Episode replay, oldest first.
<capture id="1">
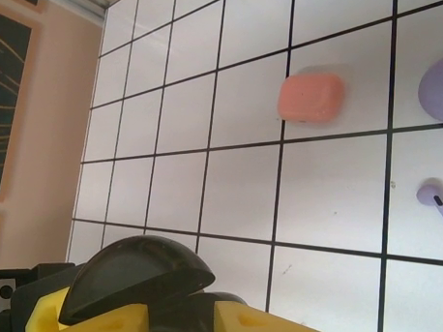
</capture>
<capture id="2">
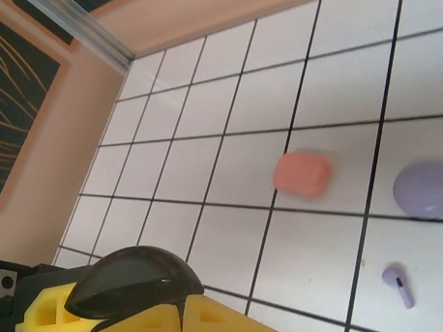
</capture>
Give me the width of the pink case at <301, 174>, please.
roughly 60 mm
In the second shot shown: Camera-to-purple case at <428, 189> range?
roughly 310 mm
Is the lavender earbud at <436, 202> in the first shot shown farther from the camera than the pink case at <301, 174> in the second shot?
no
